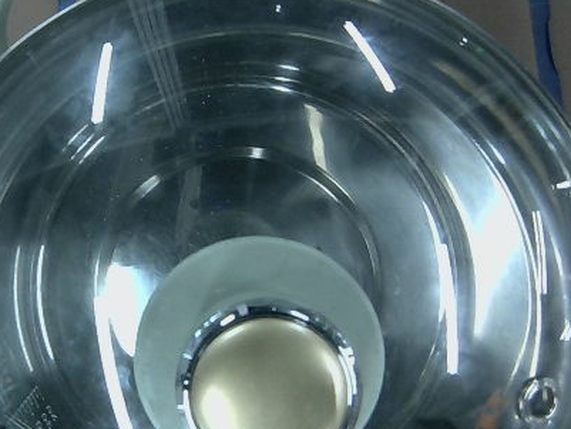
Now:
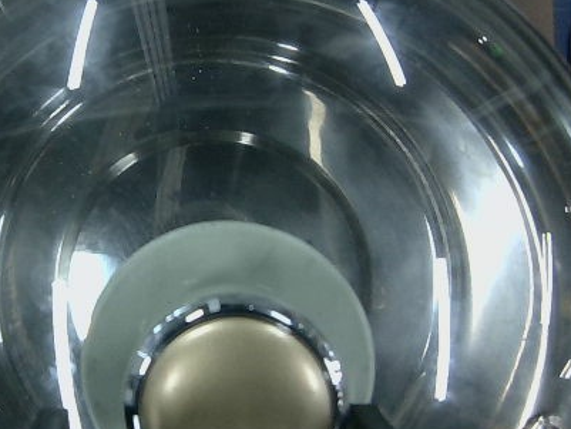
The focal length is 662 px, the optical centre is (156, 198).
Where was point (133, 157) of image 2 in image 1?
[155, 179]
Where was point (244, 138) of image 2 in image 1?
[254, 153]
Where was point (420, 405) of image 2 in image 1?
[436, 380]
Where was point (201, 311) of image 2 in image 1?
[232, 315]
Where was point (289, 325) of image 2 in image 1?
[307, 321]
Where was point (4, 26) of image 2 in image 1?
[39, 83]
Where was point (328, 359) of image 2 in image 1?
[342, 347]
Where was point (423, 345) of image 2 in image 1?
[435, 326]
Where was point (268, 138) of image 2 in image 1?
[276, 151]
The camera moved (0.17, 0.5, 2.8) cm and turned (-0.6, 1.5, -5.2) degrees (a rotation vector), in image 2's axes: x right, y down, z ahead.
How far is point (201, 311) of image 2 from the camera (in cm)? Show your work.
In image 1: (232, 315)
Lens distortion: small
Without the rotation = (232, 315) rotated by (0.6, -1.5, 5.2) degrees = (204, 313)
Parallax in x = 204 - 201 = 3 px, too small to triangulate
Depth by eye ~ 12.7 cm
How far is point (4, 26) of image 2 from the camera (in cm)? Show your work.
In image 1: (39, 83)
Lens distortion: small
Without the rotation = (39, 83) rotated by (0.6, -1.5, 5.2) degrees = (32, 64)
Parallax in y = 64 - 26 = 38 px
Pixels from centre = 64 - 198 = -134 px
Depth = (focal length * move down - pixels from centre * move ahead) / parallax = (662 * 0.5 - (-134) * 2.8) / 38 = (331 - (-375.2)) / 38 = 706.2 / 38 = 18.6 cm
